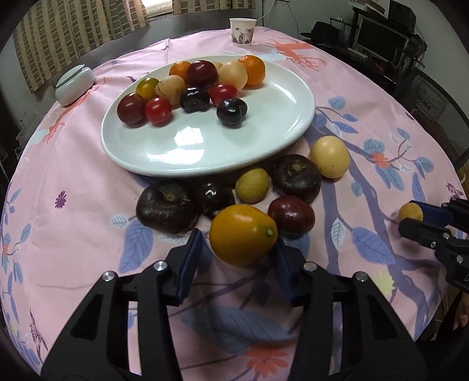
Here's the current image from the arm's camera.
Q1. From the camera's point of view, which is nearer: the orange-yellow fruit at (243, 233) or the dark red fruit at (131, 109)? Answer in a sentence.
A1. Comparing the orange-yellow fruit at (243, 233) with the dark red fruit at (131, 109), the nearer to the camera is the orange-yellow fruit.

Q2. Tell me if the orange-yellow fruit at (243, 233) would slide into a 9 centimeters opening without touching the sides. (yes/no)
A2. Yes

Q3. So how far is the orange-yellow fruit at (243, 233) from the dark red fruit at (131, 109) (centimetres)? Answer in a sentence.
A3. The estimated distance from the dark red fruit at (131, 109) to the orange-yellow fruit at (243, 233) is 18.4 centimeters.

